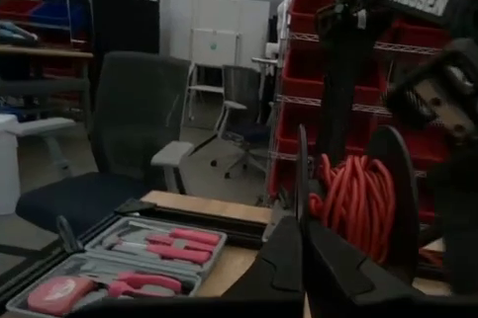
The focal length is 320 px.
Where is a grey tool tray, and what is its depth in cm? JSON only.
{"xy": [121, 230], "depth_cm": 56.8}
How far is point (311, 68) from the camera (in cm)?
180.9
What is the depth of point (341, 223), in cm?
12.9
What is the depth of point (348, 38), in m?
0.432
